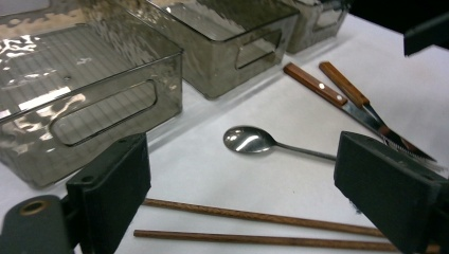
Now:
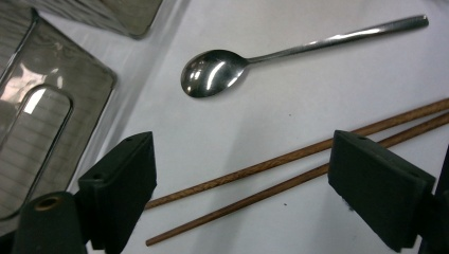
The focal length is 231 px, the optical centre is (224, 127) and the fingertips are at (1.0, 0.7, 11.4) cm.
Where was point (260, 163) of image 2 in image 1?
[259, 213]
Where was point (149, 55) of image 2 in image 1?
[210, 111]
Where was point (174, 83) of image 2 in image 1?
[219, 133]
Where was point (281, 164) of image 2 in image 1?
[275, 222]
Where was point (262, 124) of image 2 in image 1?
[270, 188]
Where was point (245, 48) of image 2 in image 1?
[277, 136]
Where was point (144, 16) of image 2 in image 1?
[219, 89]
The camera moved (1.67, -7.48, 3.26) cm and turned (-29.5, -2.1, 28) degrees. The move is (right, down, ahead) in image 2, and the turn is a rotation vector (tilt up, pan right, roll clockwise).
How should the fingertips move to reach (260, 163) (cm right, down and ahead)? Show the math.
In image 1: (259, 213)
Lens distortion: small
With the camera's turn undone = (259, 213) rotated by (29.5, 2.1, -28) degrees = (273, 67)
Disparity in y = 67 - 163 = -96 px
Pixels from centre = 67 - 127 = -60 px
Depth = (focal length · move down - pixels from centre · move ahead) / disparity = (231 · (-7.48) - (-60) · 3.26) / (-96) = (-1727.88 - (-195.6)) / (-96) = -1532.28 / (-96) = 16.0 cm
Right of the camera = (x - centre x) · depth / focal length = (260 - 224) · 16.0 / 231 = 2.5 cm
Down from the camera = (y - centre y) · depth / focal length = (163 - 127) · 16.0 / 231 = 2.5 cm
From the fingertips = (right, down, depth) - fingertips = (2.5, 2.5, 16.0) - (1.0, 0.7, 11.4) = (1.5, 1.8, 4.6) cm
Between the fingers? no
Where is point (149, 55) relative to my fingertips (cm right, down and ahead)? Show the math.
In image 1: (210, 111)
Lens distortion: small
With the camera's turn undone = (210, 111) rotated by (29.5, 2.1, -28) degrees = (177, -11)
Disparity in y = -11 - 55 = -66 px
Pixels from centre = -11 - 127 = -138 px
Depth = (focal length · move down - pixels from centre · move ahead) / disparity = (231 · (-7.48) - (-138) · 3.26) / (-66) = (-1727.88 - (-449.88)) / (-66) = -1278 / (-66) = 19.4 cm
Right of the camera = (x - centre x) · depth / focal length = (149 - 224) · 19.4 / 231 = -6.3 cm
Down from the camera = (y - centre y) · depth / focal length = (55 - 127) · 19.4 / 231 = -6.0 cm
From the fingertips = (right, down, depth) - fingertips = (-6.3, -6.0, 19.4) - (1.0, 0.7, 11.4) = (-7.3, -6.7, 8.0) cm
Between the fingers? no
